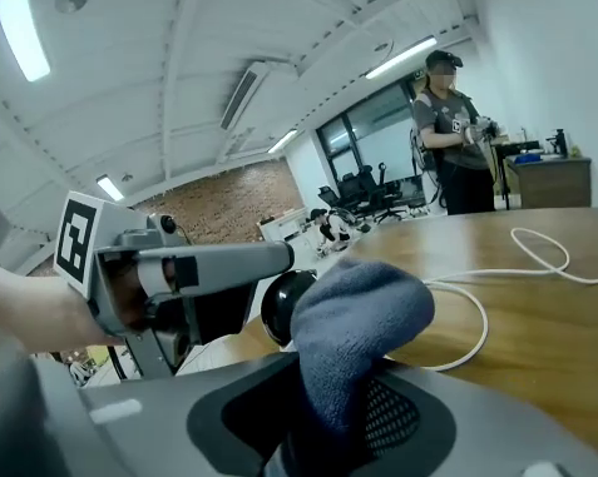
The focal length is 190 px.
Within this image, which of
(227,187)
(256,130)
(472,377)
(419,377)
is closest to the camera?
(419,377)

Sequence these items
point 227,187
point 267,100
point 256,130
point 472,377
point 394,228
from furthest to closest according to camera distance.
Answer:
point 227,187, point 256,130, point 267,100, point 394,228, point 472,377

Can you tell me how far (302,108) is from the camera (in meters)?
3.90

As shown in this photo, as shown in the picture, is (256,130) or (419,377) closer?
(419,377)

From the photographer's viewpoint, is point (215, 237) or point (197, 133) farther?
point (215, 237)

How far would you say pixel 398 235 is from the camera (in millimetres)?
430

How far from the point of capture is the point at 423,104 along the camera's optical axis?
952mm

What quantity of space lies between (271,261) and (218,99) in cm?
364.3

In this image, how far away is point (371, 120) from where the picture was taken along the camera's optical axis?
3851mm

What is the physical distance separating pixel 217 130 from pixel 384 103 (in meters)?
3.47

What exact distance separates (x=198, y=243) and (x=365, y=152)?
14.890 ft

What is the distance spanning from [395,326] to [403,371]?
0.87 inches

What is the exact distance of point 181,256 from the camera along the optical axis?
10.6 centimetres

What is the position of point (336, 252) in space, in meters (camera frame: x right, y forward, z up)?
(0.566, 2.824, -0.204)

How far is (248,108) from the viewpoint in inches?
109.84

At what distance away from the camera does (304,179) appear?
223.31 inches

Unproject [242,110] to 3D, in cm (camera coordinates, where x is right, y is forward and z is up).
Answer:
(-92.9, 278.1, 203.4)

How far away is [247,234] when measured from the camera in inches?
202.27

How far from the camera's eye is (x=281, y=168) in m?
5.89

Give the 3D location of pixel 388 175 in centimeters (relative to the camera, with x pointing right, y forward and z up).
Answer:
(202.8, 408.0, 151.1)

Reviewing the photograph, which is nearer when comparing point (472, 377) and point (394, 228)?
point (472, 377)

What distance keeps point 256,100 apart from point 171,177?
9.451 ft

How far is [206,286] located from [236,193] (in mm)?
5382
